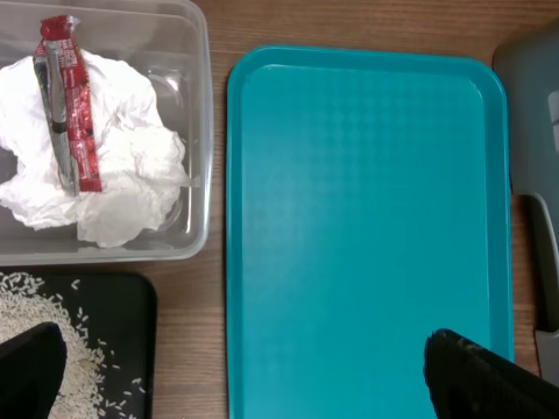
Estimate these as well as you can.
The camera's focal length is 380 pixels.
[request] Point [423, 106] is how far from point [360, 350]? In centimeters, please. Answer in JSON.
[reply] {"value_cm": 27}
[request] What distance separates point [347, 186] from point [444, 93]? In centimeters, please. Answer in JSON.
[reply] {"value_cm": 16}
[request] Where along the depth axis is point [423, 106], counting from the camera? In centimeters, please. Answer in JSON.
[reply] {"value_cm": 42}
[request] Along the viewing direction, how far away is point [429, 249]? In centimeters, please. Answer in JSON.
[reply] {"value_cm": 42}
